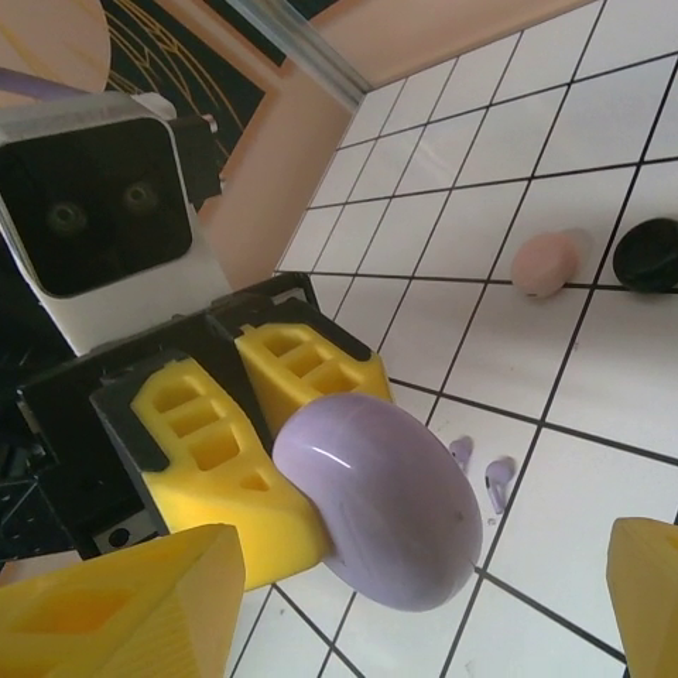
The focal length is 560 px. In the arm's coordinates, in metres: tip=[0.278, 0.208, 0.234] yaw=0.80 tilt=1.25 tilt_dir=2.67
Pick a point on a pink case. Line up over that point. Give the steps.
Pink case: at (545, 263)
Going straight down, the gripper lands: right of the image
Gap right in the image ≈ -0.050 m
Gap up in the image ≈ 0.258 m
Image right, in the arm's axes = (cos(yaw), sin(yaw)) = (cos(0.80), sin(0.80)) = (0.697, 0.717)
Image up, in the arm's axes = (-sin(yaw), cos(yaw)) = (-0.717, 0.697)
Move = gap right × image right + gap up × image up = -0.050 × (0.697, 0.717) + 0.258 × (-0.717, 0.697) = (-0.220, 0.144) m
New position = tip + move = (0.278, 0.208) + (-0.220, 0.144) = (0.058, 0.352) m
Distance to move = √((-0.220)² + 0.144²) = 0.263 m
Lined up to begin with (within 0.02 m)? 0.263 ≥ 0.02, so no
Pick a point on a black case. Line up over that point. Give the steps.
Black case: at (653, 254)
Going straight down, the gripper lands: right of the image
Gap right in the image ≈ 0.017 m (measured parallel to the ground, though from here the point appears left of the landing spot)
Gap up in the image ≈ 0.218 m
Image right, in the arm's axes = (cos(yaw), sin(yaw)) = (cos(0.80), sin(0.80)) = (0.697, 0.717)
Image up, in the arm's axes = (-sin(yaw), cos(yaw)) = (-0.717, 0.697)
Move = gap right × image right + gap up × image up = 0.017 × (0.697, 0.717) + 0.218 × (-0.717, 0.697) = (-0.144, 0.164) m
New position = tip + move = (0.278, 0.208) + (-0.144, 0.164) = (0.134, 0.372) m
Distance to move = √((-0.144)² + 0.164²) = 0.218 m
Lined up to begin with (within 0.02 m)? 0.218 ≥ 0.02, so no
